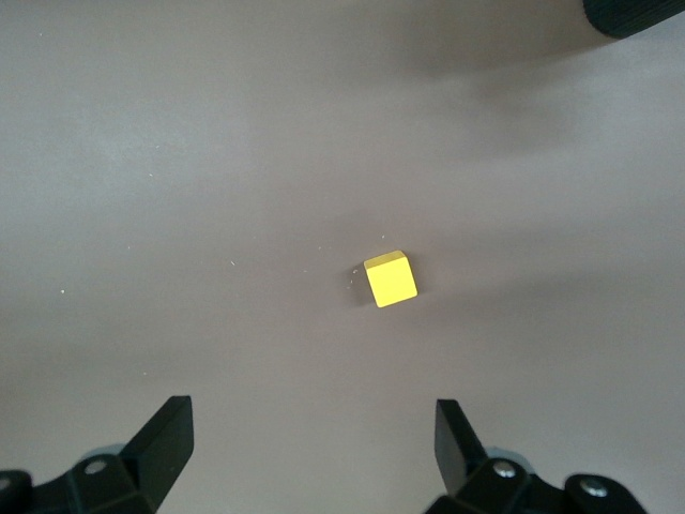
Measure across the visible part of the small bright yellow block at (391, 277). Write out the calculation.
Actual span ≈ 5.0 cm
Endpoints: (370, 285), (412, 271)
Apparent span = √((412 − 370)² + (285 − 271)²) = 44 px
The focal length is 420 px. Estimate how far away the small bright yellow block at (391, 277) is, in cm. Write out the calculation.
Depth = focal length × actual span ÷ apparent span = 420 × 5.0 ÷ 44 = 47.7 cm
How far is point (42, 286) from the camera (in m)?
0.519
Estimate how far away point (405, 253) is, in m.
0.523
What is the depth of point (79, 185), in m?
0.495
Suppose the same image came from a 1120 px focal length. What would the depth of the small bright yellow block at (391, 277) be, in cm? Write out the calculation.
Depth = focal length × actual span ÷ apparent span = 1120 × 5.0 ÷ 44 = 127.3 cm
